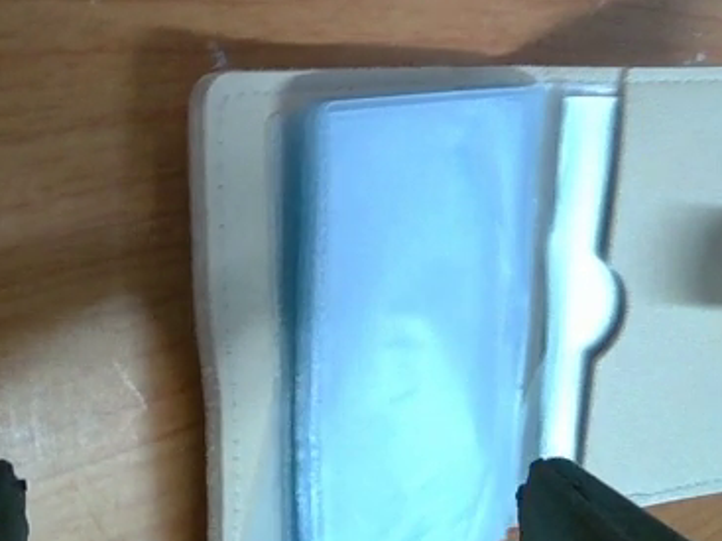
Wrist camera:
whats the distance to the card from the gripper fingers About 1.8 inches from the card.
